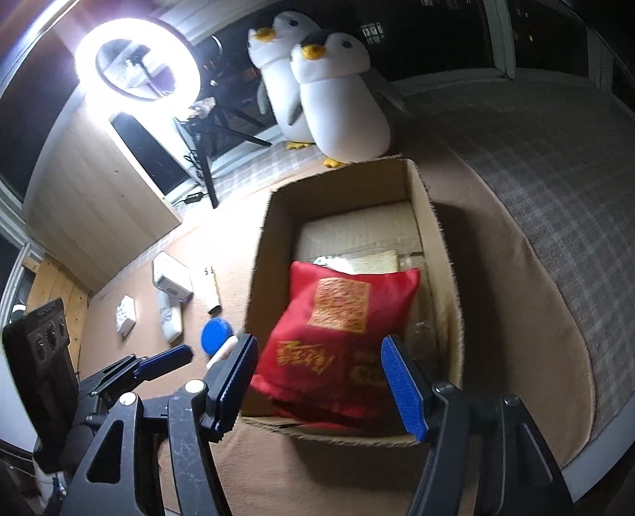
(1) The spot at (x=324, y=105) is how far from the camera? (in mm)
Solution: 266 mm
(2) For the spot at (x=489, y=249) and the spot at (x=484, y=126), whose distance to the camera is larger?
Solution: the spot at (x=484, y=126)
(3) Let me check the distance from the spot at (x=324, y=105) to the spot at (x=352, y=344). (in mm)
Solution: 290 mm
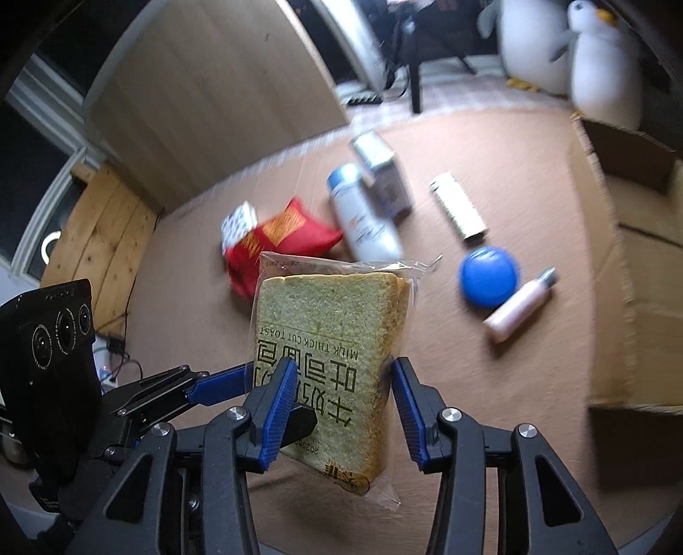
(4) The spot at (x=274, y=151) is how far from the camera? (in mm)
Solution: 427 mm
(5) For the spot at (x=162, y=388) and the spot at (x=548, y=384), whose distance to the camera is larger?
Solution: the spot at (x=548, y=384)
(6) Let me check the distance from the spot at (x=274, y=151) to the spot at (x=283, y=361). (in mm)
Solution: 448 mm
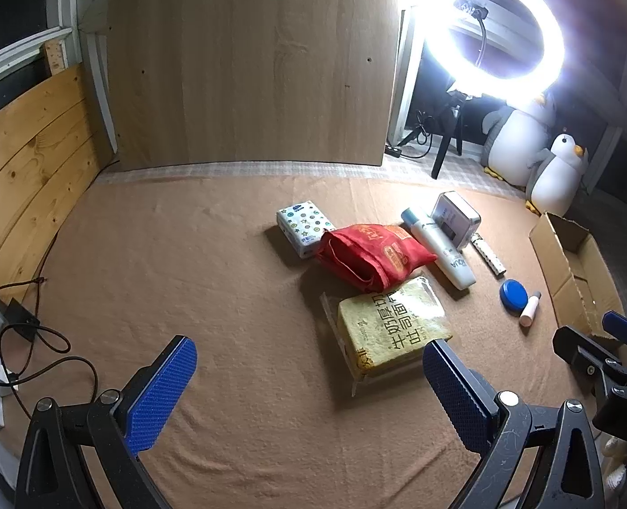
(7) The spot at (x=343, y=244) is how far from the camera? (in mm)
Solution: 282 mm
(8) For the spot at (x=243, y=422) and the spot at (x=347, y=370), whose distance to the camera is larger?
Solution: the spot at (x=347, y=370)
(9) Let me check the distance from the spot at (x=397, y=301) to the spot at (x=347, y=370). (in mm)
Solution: 87 mm
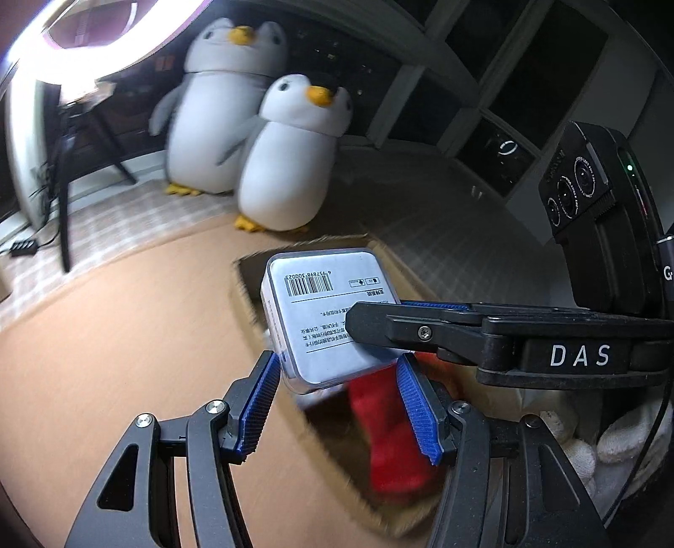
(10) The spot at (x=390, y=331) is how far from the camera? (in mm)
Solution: 95 mm
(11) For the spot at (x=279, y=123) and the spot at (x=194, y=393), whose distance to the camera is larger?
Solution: the spot at (x=279, y=123)
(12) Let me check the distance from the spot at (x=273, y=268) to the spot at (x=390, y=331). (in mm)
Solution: 58 mm
